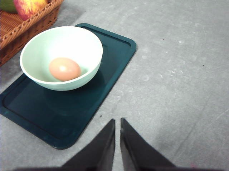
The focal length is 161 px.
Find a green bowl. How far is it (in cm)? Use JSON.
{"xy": [82, 43], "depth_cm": 30.7}
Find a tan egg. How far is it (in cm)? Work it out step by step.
Pixel: (65, 69)
Opposite edges: (49, 69), (80, 69)
Size in the image = 80 − 49 = 31 px
Actual size ≈ 5.3 cm
Distance = focal length × actual size ÷ size in the image = 161 × 5.3 ÷ 31 = 27.5 cm
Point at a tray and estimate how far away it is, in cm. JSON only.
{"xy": [107, 82], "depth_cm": 31.0}
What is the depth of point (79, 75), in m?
0.285
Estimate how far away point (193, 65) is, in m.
0.342
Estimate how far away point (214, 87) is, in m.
0.311
